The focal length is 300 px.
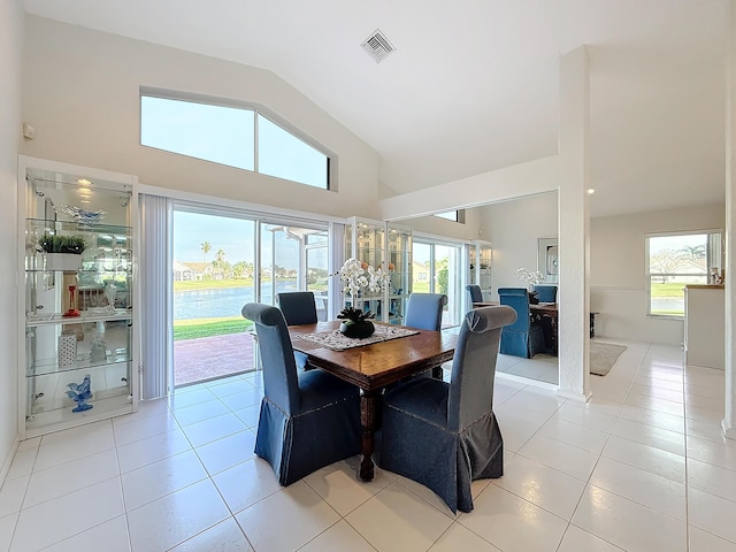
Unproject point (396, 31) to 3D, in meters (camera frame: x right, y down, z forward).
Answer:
(0.28, -2.39, 2.89)

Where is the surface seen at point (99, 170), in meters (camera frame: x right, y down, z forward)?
(-2.27, -0.89, 2.50)

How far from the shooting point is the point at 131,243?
9.11 ft

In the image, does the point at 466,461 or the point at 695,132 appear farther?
the point at 695,132

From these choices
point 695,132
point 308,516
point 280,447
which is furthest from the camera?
point 695,132

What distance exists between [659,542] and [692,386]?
114 inches

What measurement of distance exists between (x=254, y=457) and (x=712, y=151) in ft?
19.4

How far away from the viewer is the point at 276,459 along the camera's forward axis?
1.83 meters

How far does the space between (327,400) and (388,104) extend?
375 centimetres

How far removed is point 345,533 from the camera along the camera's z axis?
144 centimetres

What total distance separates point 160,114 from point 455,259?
614 cm

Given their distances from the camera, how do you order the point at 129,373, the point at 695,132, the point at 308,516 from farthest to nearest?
1. the point at 695,132
2. the point at 129,373
3. the point at 308,516

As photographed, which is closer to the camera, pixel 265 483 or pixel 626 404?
pixel 265 483

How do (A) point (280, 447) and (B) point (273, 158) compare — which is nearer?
(A) point (280, 447)

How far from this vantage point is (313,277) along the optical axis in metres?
4.52

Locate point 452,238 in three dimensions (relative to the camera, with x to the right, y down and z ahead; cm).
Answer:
(191, -85, 669)

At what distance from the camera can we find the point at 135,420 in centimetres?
256

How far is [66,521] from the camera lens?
151cm

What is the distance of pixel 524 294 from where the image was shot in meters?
4.26

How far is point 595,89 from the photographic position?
3.21 m

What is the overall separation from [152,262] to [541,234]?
7033 millimetres

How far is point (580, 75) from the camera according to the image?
288 cm

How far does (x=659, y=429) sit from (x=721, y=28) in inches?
130
